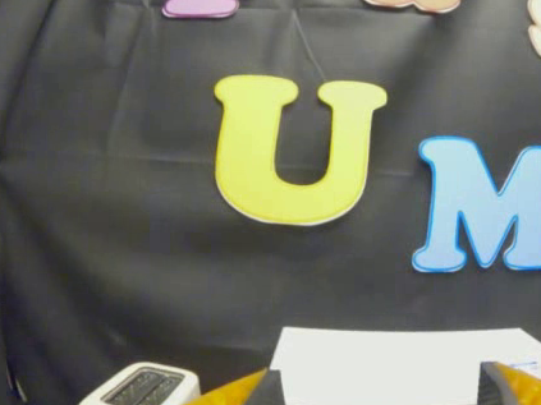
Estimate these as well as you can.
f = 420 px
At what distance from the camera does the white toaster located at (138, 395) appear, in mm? around 554 millimeters
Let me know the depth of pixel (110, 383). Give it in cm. around 57 centimeters
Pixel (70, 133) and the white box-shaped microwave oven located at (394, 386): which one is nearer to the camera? the white box-shaped microwave oven located at (394, 386)
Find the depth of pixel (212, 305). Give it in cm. around 81 centimeters
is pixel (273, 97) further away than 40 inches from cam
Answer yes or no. no
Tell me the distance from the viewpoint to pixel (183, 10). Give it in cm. around 88 centimeters
